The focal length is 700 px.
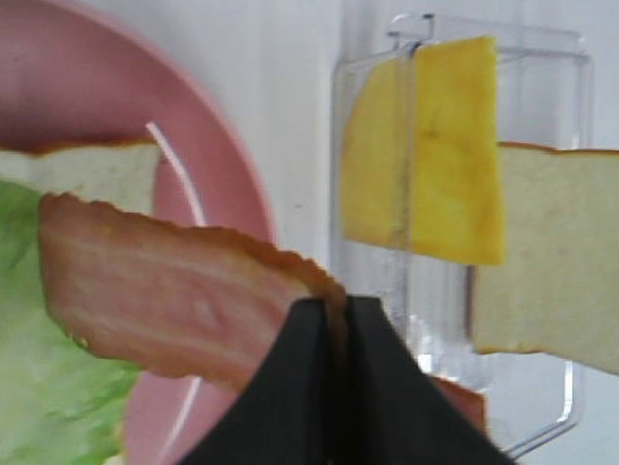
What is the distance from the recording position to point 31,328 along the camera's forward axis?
205 mm

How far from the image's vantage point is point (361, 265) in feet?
0.977

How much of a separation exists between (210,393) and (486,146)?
134mm

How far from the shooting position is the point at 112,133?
23.2 cm

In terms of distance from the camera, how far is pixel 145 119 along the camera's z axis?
234 millimetres

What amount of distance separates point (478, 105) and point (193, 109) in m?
0.097

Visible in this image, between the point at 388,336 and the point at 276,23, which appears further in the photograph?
the point at 276,23

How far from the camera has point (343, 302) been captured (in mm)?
116

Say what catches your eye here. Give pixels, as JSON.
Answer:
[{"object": "strip", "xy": [172, 298]}]

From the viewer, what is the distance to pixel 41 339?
207mm

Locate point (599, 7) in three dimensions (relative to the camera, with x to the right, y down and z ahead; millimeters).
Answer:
(186, -143, 433)

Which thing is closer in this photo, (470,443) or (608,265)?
(470,443)

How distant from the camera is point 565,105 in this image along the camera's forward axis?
1.207 feet

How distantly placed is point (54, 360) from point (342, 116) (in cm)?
15.3

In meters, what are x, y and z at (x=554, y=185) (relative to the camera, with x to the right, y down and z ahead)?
(0.119, -0.023, 0.337)

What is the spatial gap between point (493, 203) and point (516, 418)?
0.620 feet

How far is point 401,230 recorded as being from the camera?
272mm

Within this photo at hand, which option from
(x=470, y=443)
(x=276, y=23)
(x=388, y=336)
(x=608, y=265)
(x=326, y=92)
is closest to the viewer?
(x=470, y=443)
